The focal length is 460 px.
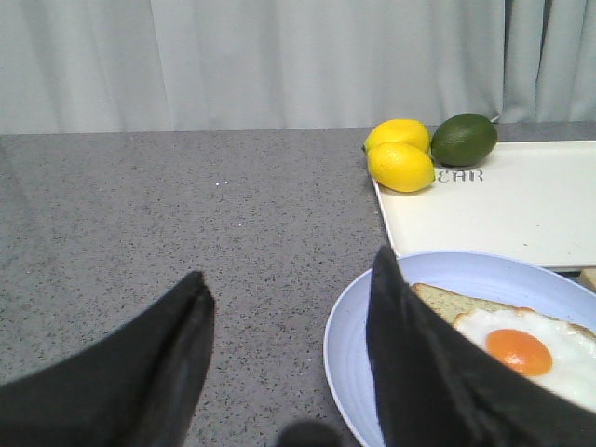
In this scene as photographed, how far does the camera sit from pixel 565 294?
1.206ft

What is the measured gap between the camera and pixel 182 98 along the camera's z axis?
718 millimetres

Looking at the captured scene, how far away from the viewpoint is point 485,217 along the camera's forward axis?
0.505 m

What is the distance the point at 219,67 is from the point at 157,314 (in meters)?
0.651

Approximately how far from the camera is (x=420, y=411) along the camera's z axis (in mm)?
87

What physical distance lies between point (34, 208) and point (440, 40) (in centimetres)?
59.6

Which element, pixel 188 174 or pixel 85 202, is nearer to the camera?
pixel 85 202

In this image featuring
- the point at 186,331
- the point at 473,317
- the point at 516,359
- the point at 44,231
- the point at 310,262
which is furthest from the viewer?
the point at 44,231

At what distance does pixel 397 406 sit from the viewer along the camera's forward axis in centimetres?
9.8

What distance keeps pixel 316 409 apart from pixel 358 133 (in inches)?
19.17

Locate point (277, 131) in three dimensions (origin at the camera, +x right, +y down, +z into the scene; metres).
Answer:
(-0.035, -0.116, 0.741)

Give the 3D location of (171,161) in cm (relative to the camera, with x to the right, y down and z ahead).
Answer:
(-18.2, -5.9, 65.7)

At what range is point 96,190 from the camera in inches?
23.19

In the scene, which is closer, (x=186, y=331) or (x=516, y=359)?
(x=186, y=331)

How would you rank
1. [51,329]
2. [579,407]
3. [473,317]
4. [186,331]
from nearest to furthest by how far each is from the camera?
[579,407]
[186,331]
[473,317]
[51,329]

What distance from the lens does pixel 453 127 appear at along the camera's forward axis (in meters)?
0.581

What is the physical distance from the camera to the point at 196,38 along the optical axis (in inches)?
26.39

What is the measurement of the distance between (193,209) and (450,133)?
1.092ft

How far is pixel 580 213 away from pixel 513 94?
280 millimetres

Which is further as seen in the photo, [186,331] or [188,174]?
[188,174]

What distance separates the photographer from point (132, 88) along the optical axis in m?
0.710

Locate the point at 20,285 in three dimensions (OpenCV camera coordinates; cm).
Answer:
(-26.2, 7.8, 43.4)

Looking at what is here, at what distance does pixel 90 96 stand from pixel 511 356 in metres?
0.679
